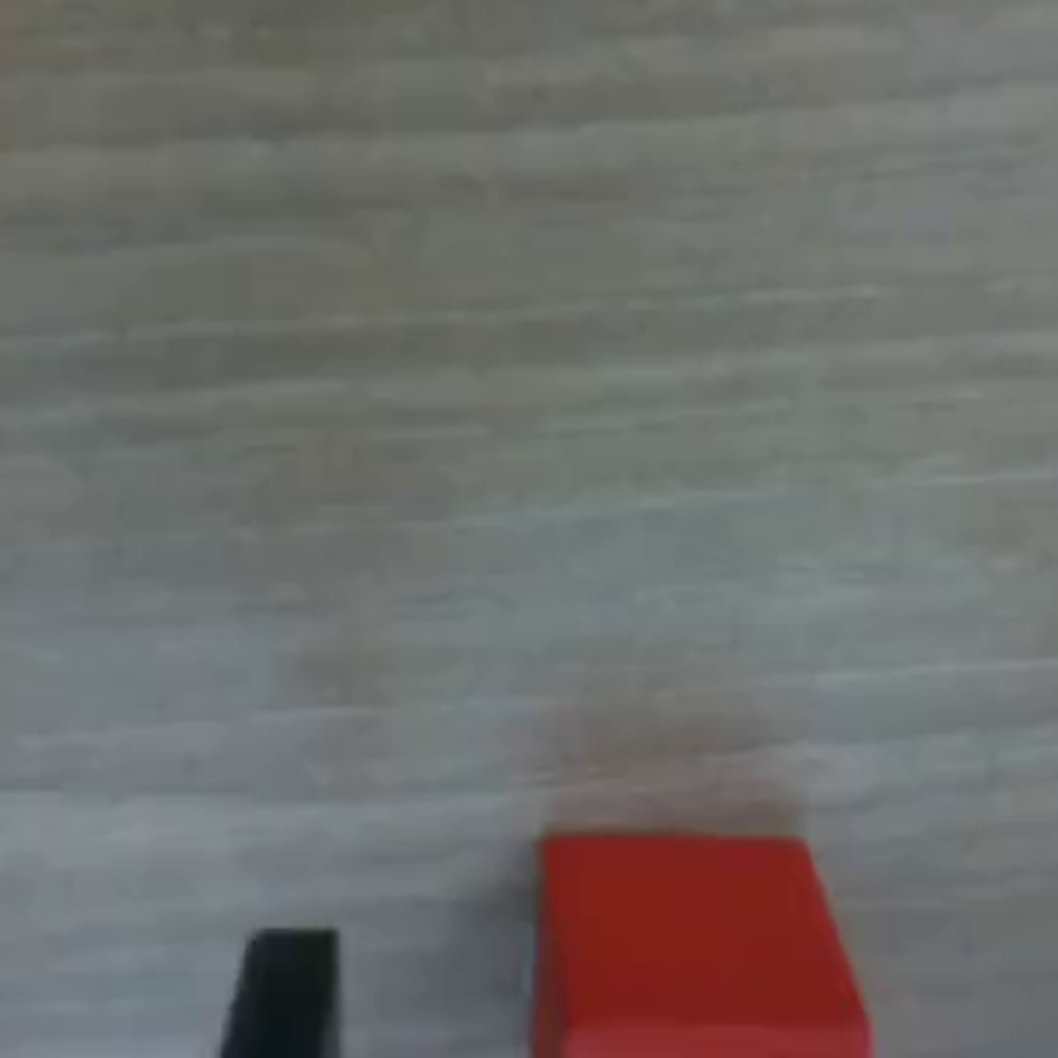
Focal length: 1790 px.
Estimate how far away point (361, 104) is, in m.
0.14
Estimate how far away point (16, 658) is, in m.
0.16
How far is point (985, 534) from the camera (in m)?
0.16
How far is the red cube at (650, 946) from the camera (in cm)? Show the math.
True size ≈ 2.6 cm
Endpoints: (540, 946), (841, 946)
Apparent size = 841 - 540 = 301 px
Distance = focal length · true size / apparent size = 1790 · 2.6 / 301 = 15.5 cm
